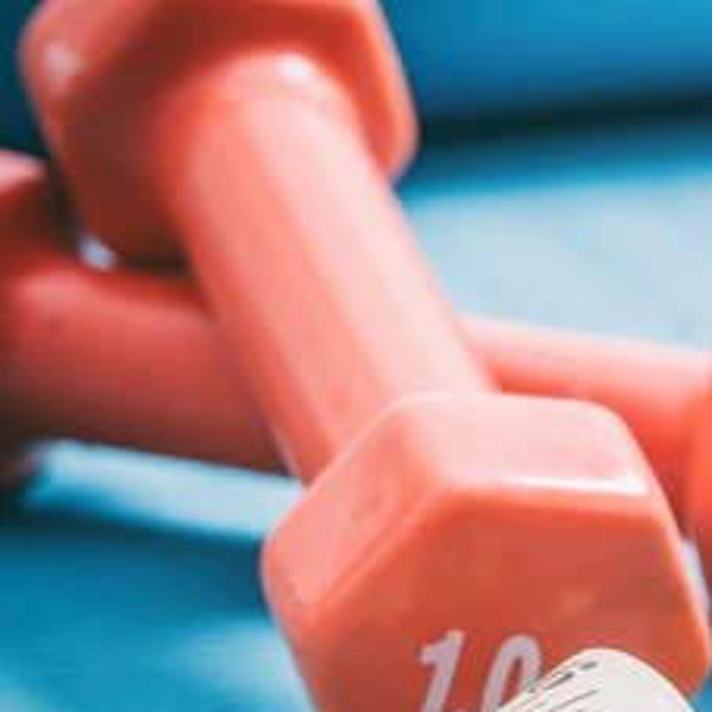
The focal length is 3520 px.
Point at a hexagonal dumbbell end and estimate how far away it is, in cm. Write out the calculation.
Position in the image: (472, 578)
Opposite edges: (302, 675), (650, 475)
Size in the image = √((650 − 302)² + (675 − 475)²) = 401 px
Physical size ≈ 5.3 cm
Distance = focal length × physical size / size in the image = 3520 × 5.3 / 401 = 46.5 cm
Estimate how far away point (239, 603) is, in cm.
54.2
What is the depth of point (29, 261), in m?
0.562
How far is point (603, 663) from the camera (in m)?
0.461
